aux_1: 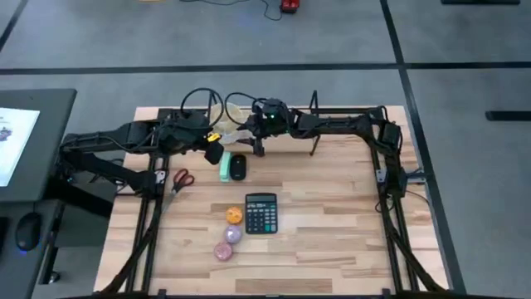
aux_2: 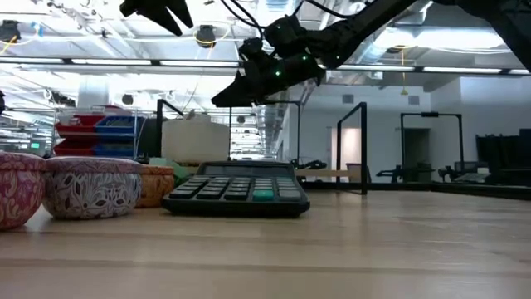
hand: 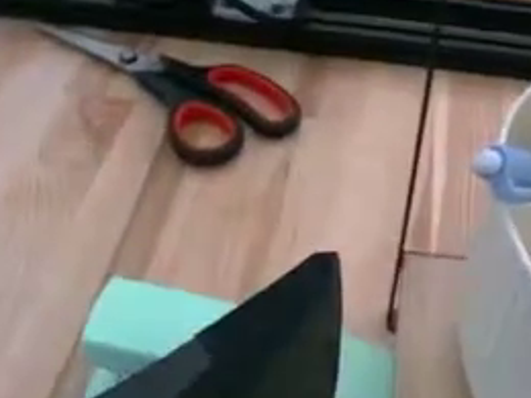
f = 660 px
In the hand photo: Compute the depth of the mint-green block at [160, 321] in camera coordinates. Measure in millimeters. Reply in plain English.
The mint-green block at [160, 321] sits about 244 mm away.
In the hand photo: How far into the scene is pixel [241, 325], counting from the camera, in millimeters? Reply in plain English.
About 80 mm from the camera.
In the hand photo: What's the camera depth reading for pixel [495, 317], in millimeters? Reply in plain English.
About 168 mm.
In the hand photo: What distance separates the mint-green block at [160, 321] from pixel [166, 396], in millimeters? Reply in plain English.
Just about 183 mm.
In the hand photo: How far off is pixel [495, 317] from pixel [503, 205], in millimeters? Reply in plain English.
30 mm or so.
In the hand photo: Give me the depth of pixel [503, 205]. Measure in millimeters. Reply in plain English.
The camera is 163 mm from pixel [503, 205].
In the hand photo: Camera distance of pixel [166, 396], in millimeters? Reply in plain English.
Depth: 65 mm.
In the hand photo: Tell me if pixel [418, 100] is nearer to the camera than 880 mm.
yep
